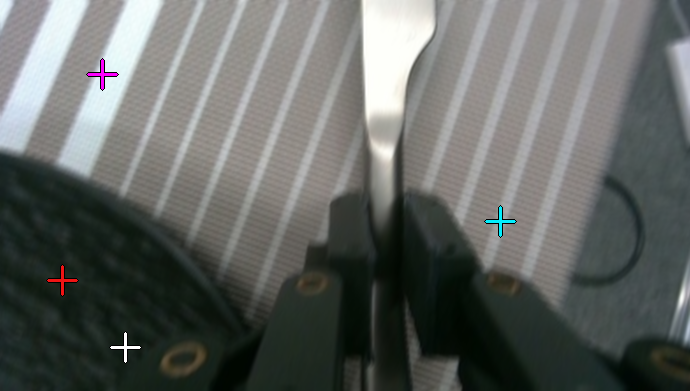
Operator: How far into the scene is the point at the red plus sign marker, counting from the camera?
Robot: Relative to the camera, the point at the red plus sign marker sits at a depth of 9.9 centimeters.
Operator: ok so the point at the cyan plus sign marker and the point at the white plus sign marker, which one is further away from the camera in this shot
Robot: As for the point at the cyan plus sign marker and the point at the white plus sign marker, the farther away is the point at the cyan plus sign marker.
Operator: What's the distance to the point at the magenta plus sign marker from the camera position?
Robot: From the viewpoint of this photo, the point at the magenta plus sign marker is 12.6 centimeters away.
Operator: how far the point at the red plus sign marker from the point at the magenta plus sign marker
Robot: Measured in 3D, the distance from the point at the red plus sign marker to the point at the magenta plus sign marker is 6.8 centimeters.
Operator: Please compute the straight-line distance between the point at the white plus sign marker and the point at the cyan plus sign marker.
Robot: Going straight from the point at the white plus sign marker to the point at the cyan plus sign marker covers 11.7 centimeters.
